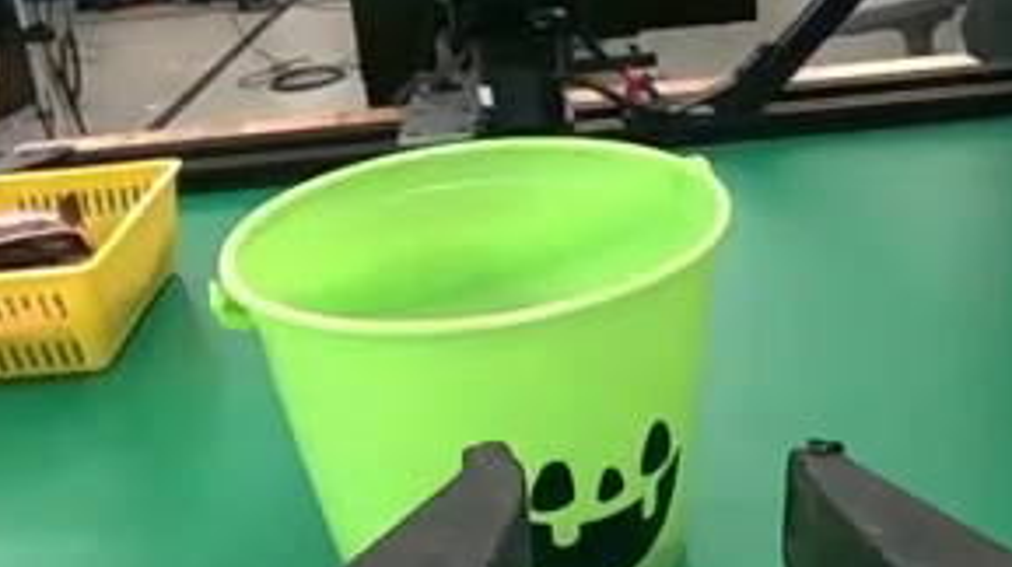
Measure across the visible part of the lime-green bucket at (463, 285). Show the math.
True span ≈ 11.9 cm
Opposite edges: (267, 356), (694, 411)
Span in the image = √((694 - 267)² + (411 - 356)²) = 431 px
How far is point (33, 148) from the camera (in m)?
0.81
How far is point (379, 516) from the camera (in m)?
0.31
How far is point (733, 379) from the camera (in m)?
0.46
